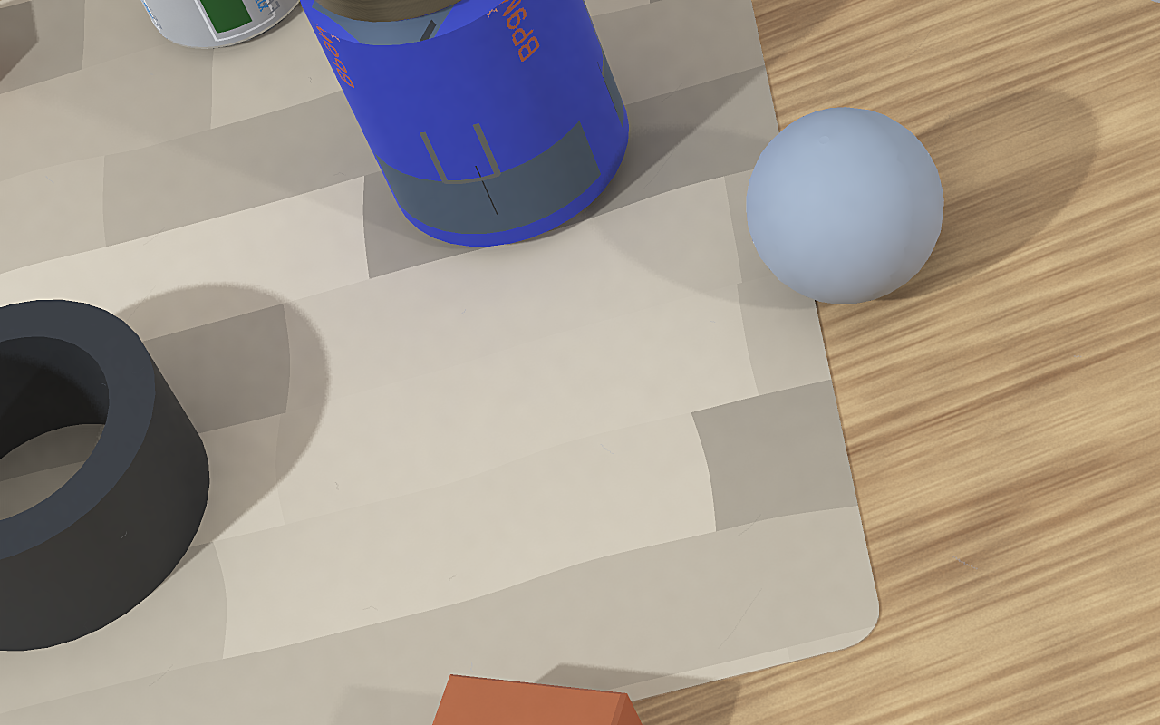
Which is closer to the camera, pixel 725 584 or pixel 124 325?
pixel 725 584

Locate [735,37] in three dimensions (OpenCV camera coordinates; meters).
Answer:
(0.055, -0.114, 1.053)

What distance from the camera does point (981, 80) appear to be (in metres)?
1.01

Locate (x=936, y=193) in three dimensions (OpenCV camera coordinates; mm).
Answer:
(111, -53, 933)

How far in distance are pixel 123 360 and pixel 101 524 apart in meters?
0.06

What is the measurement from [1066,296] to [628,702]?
0.20 meters

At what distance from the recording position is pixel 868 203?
3.005 feet

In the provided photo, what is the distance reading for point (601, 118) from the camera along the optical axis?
3.290 ft

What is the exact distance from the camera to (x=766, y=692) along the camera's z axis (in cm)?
87.9

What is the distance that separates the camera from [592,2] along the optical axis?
3.557 feet

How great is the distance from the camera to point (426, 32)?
938 mm

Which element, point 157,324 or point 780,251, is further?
point 157,324

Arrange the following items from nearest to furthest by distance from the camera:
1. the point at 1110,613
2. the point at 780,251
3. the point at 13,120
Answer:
the point at 1110,613 → the point at 780,251 → the point at 13,120

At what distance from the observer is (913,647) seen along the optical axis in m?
0.88

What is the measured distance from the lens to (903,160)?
924 mm

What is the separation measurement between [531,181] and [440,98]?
0.167 feet

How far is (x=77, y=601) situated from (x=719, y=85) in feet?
0.93

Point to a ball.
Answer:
[845,206]
